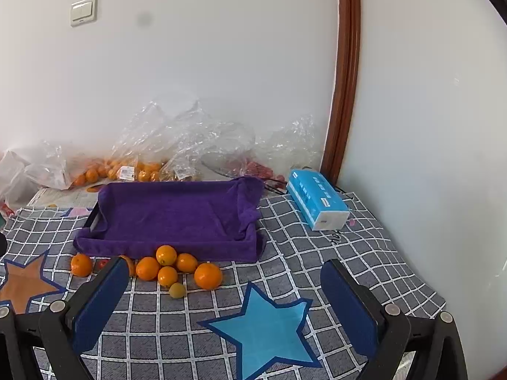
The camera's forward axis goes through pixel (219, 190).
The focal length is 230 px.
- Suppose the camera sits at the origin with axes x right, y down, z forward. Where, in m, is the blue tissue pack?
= (0.194, 0.027, 0.417)
